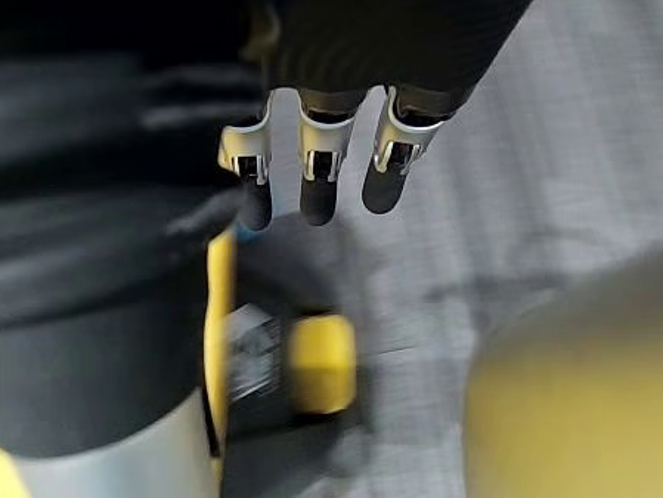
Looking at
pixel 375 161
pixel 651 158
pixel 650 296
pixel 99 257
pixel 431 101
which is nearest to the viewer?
pixel 99 257

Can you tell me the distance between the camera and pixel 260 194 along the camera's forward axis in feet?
0.528

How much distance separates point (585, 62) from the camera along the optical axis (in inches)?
24.13

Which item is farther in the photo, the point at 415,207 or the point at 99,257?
the point at 415,207

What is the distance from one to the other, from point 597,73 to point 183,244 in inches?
27.35

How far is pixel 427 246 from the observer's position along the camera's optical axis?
0.621 meters

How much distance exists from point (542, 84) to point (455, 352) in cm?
37.4

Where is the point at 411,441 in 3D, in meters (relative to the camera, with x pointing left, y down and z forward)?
(-0.098, 0.241, 0.572)

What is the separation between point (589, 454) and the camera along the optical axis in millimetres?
124

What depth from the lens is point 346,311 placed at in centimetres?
63.6

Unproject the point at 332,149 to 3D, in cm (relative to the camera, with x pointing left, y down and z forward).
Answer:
(0.0, -3.4, 15.6)

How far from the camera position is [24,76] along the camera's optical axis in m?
0.038

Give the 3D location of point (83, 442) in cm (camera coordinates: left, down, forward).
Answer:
(3.1, 2.4, 5.3)

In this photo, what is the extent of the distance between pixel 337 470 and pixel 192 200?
617mm

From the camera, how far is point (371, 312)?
0.625 metres

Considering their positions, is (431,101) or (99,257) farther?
(431,101)

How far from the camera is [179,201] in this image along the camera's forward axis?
0.168 ft

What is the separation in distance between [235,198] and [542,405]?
126 millimetres

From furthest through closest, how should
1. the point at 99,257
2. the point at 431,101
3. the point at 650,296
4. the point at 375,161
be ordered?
the point at 375,161, the point at 431,101, the point at 650,296, the point at 99,257

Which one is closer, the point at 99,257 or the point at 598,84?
the point at 99,257

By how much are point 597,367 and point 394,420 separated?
51.3cm

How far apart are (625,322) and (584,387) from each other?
1.82 inches

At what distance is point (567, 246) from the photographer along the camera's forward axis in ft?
1.867
